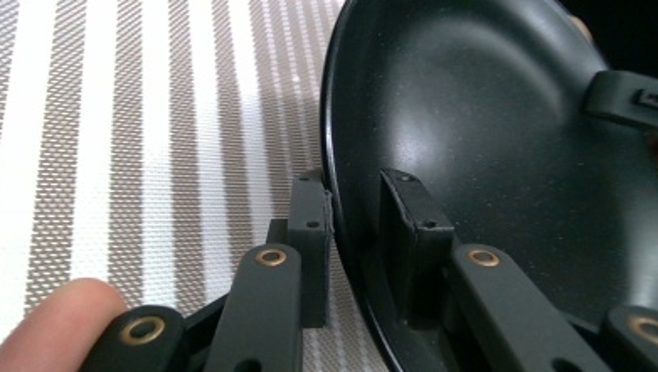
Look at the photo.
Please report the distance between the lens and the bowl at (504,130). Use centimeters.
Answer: Estimated at 18.8 cm.
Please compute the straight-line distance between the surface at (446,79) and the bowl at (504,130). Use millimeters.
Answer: Approximately 41 mm.
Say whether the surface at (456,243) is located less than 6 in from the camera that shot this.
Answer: yes
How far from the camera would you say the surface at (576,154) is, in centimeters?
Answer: It's roughly 20.1 cm from the lens.
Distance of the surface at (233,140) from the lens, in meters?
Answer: Looks like 0.174 m.
